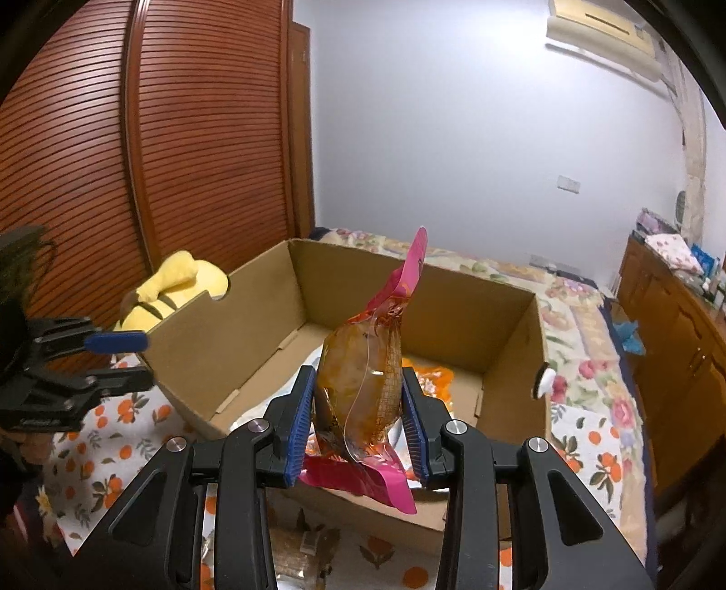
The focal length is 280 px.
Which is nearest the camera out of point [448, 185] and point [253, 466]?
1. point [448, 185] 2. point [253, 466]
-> 2
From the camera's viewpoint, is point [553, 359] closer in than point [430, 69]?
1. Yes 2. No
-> 1
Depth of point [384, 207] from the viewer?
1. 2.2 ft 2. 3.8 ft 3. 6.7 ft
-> 3
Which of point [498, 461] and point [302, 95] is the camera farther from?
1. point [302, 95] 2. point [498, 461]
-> 1
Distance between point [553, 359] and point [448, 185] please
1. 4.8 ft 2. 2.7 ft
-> 1
